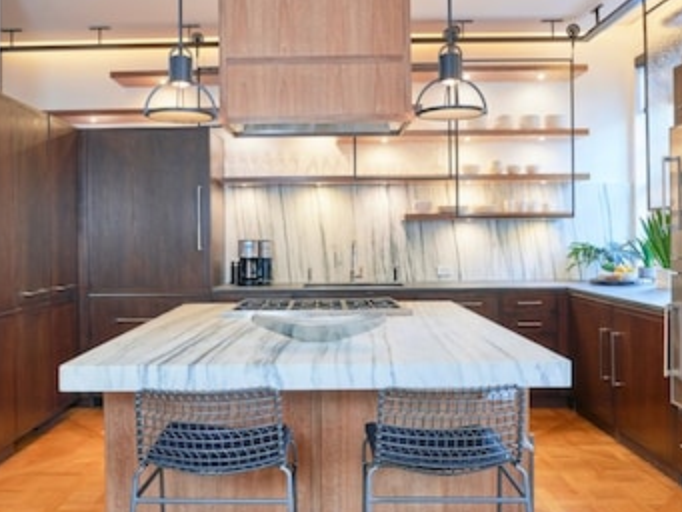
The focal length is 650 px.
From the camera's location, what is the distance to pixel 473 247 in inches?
211

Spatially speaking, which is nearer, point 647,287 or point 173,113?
point 173,113

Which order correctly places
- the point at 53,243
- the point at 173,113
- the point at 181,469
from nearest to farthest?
the point at 181,469 < the point at 173,113 < the point at 53,243

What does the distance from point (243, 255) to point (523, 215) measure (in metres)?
2.21

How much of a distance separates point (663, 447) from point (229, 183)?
3451mm

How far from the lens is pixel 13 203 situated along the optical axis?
12.2ft

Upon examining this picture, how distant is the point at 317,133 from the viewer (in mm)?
3330

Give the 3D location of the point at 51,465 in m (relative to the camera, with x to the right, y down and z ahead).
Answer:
(-1.66, 1.18, 3.63)

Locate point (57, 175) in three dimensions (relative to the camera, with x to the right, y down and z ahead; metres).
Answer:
(-1.97, -0.56, 4.35)

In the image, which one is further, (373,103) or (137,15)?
(137,15)

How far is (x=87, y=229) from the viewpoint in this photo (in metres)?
4.70

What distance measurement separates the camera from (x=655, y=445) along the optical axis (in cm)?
360

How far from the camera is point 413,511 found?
2.36 meters

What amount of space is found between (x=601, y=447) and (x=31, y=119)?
4047 millimetres

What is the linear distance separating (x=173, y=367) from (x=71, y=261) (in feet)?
10.00

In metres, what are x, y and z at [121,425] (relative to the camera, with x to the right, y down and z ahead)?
(-0.79, 0.60, 2.30)

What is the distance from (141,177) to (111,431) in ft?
9.12

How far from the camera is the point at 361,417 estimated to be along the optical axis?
2.34 metres

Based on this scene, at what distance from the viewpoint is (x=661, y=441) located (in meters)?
3.53

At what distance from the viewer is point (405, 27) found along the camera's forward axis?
9.78 ft

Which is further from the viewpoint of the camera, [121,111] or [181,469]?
[121,111]

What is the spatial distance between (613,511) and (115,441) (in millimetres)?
2248

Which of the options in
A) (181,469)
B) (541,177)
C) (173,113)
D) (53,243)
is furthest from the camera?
(541,177)
